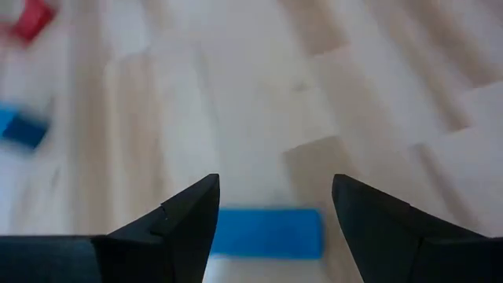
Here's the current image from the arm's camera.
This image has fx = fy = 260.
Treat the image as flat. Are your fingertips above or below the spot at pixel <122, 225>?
Above.
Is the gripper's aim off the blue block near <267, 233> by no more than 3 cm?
No.
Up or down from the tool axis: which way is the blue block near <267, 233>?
Down.
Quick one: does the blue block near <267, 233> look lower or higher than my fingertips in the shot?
Lower.
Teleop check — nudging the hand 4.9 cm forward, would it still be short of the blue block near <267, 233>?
No.
